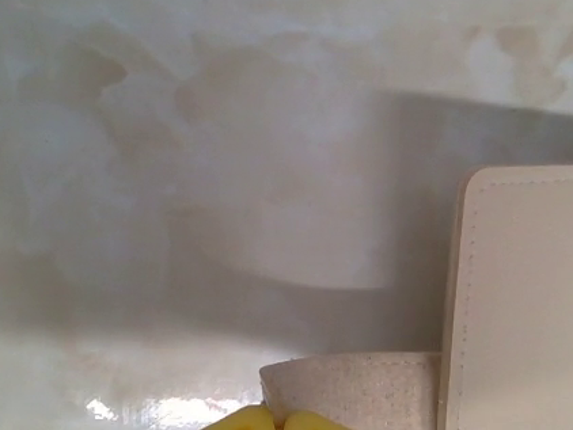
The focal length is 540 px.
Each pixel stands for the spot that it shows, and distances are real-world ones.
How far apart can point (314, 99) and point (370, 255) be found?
0.129 ft

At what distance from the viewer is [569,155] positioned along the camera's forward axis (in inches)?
5.13

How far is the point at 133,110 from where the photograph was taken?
0.122m

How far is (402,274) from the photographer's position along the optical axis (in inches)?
5.13

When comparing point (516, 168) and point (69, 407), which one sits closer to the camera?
point (516, 168)

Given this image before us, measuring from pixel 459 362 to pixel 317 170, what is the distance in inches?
2.08

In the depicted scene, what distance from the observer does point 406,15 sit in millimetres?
124

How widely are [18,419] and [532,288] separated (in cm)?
12.5

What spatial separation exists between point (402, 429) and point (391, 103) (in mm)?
73

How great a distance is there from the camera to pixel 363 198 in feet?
0.421

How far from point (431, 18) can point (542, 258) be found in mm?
59

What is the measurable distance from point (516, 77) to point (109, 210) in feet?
0.329

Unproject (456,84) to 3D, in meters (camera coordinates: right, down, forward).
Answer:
(0.040, -0.030, 0.126)

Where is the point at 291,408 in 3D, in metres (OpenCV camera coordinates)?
(0.001, 0.038, 0.103)

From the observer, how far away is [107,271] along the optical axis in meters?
0.126

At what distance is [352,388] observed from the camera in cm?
10.8

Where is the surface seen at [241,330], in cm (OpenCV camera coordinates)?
(-1.1, 2.8, 13.0)

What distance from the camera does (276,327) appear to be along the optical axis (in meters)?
0.131

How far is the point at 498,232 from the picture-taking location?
4.19 inches

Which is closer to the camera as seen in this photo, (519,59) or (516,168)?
(516,168)

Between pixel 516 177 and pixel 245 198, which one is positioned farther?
pixel 245 198
